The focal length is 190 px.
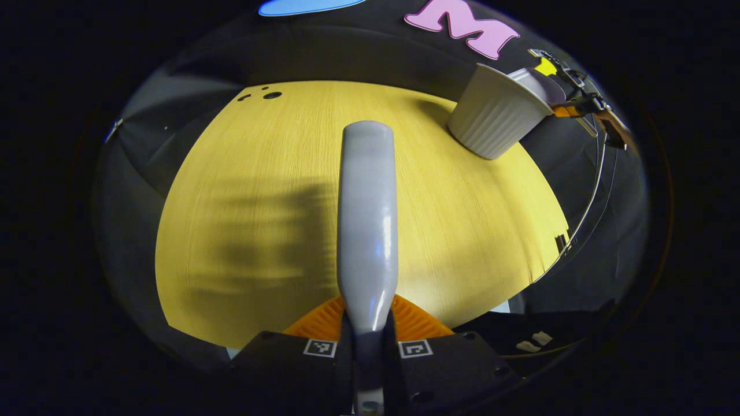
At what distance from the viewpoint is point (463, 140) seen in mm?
341

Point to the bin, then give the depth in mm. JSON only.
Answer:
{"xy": [495, 112], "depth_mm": 241}

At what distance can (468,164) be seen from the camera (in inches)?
12.81

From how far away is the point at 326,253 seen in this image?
0.193 metres

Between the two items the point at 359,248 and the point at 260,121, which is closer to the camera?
the point at 359,248

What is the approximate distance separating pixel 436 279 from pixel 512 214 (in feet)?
0.787

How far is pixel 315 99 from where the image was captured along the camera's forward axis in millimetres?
326

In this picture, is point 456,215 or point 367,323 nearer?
point 367,323

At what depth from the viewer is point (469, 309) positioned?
7.48 inches

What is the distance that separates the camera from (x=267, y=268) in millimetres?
170

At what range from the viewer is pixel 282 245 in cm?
18.8

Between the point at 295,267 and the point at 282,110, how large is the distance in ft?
1.099

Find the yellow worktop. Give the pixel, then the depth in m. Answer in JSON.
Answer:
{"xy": [242, 190], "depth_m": 0.208}

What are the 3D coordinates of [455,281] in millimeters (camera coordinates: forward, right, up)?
(207, 113, -103)

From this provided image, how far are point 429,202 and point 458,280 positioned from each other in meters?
0.131

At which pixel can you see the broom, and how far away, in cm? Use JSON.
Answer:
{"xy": [369, 219], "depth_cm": 9.9}

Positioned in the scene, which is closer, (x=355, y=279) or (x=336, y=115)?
(x=355, y=279)

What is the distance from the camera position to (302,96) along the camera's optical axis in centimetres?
32.7

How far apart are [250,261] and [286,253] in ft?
0.150

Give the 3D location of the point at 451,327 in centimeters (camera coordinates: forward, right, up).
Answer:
(17.5, 10.5, -16.6)

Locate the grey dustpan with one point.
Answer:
[540,84]
